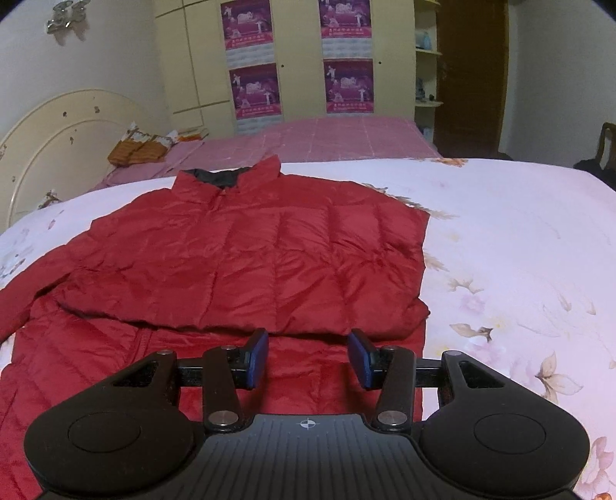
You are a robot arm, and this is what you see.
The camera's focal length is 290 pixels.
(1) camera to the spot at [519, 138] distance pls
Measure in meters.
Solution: 2.115 meters.
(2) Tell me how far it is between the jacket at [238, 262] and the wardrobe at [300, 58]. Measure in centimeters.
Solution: 221.8 centimeters.
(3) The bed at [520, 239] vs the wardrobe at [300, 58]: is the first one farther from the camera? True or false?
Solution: False.
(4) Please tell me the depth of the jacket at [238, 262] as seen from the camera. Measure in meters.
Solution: 0.307 meters.
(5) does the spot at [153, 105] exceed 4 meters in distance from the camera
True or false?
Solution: False.
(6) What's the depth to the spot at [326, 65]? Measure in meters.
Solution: 1.820 meters.
